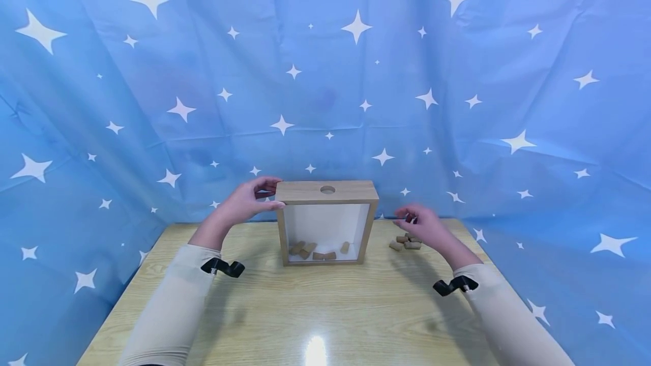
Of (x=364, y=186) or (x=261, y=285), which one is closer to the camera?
(x=364, y=186)

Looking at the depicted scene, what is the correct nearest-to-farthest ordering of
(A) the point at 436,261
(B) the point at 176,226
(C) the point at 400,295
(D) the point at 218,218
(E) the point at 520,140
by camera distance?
(D) the point at 218,218 < (E) the point at 520,140 < (C) the point at 400,295 < (A) the point at 436,261 < (B) the point at 176,226

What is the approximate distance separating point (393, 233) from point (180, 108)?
0.714 metres

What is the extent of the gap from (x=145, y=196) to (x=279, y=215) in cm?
39.9

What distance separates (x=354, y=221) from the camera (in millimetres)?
665

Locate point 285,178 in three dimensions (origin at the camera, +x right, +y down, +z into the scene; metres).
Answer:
(-0.100, -0.015, 0.723)

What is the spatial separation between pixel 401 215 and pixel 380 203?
0.191m

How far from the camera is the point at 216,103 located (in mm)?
577

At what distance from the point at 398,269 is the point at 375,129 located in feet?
1.427

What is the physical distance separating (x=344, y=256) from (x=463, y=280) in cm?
30.2

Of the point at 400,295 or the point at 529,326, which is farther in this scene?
the point at 400,295

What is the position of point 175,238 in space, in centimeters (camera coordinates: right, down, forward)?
(-43.8, 18.8, 73.6)

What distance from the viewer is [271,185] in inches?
22.38

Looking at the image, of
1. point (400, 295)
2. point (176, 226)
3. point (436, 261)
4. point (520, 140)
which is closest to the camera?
point (520, 140)

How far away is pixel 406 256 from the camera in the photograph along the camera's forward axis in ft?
2.305

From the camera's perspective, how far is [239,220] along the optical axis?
0.484 meters

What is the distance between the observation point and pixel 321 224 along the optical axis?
67.4cm

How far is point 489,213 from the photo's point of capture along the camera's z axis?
706 millimetres

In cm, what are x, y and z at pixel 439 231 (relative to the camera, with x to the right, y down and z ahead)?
(25.6, 11.3, 50.7)

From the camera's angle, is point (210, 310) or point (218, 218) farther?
point (210, 310)

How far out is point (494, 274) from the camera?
1.513ft

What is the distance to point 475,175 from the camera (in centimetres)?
64.4

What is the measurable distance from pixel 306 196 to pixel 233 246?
354 millimetres
